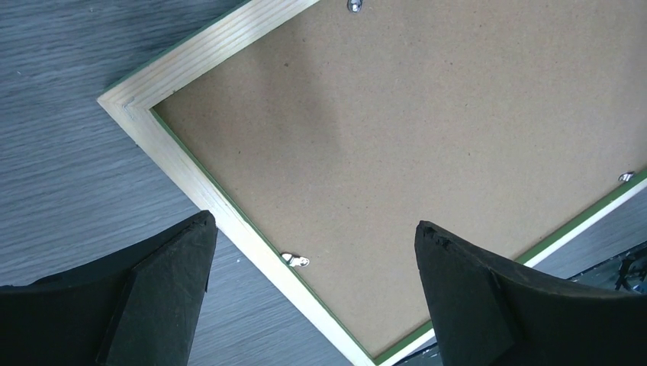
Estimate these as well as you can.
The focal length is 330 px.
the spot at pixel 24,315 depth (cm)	5
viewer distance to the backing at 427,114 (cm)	23
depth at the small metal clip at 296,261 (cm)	24
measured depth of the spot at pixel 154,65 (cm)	15
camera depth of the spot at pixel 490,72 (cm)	23
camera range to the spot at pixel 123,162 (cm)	18
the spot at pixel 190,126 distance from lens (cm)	18
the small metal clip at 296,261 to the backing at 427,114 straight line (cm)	14
